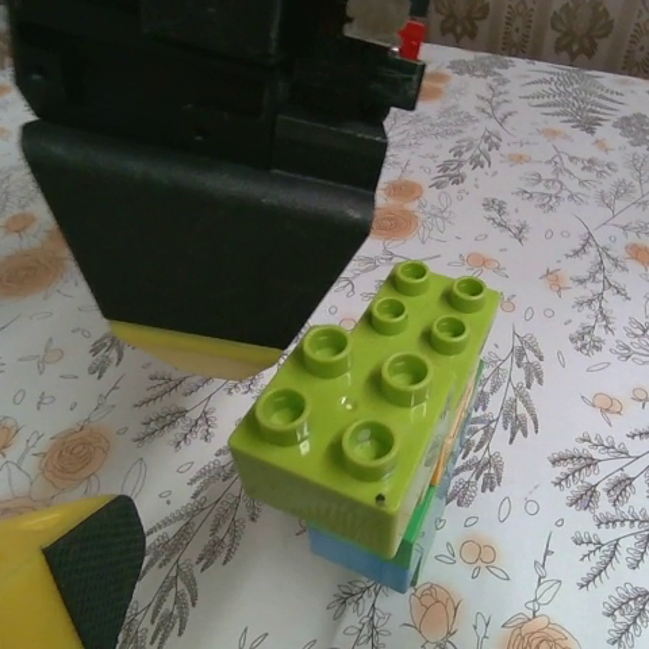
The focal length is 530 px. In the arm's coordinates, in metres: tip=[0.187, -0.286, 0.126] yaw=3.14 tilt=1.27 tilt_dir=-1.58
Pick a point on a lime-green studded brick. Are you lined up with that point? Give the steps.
Lime-green studded brick: pixel (379, 402)
Spot straight below the gripper: (396, 518)
Gap right in the image ≈ -0.003 m
Gap up in the image ≈ 0.021 m
Image right, in the arm's axes = (cos(yaw), sin(yaw)) = (cos(3.14), sin(3.14)) = (-1.000, 0.002)
Image up, in the arm's axes = (-sin(yaw), cos(yaw)) = (-0.002, -1.000)
Move = gap right × image right + gap up × image up = -0.003 × (-1.000, 0.002) + 0.021 × (-0.002, -1.000) = (0.003, -0.021) m
Target = tip + move = (0.187, -0.286) + (0.003, -0.021) = (0.190, -0.307) m
Length of the move = √(0.003² + (-0.021)²) = 0.021 m
Lined up (within 0.02 m)? 0.021 ≥ 0.02, so no
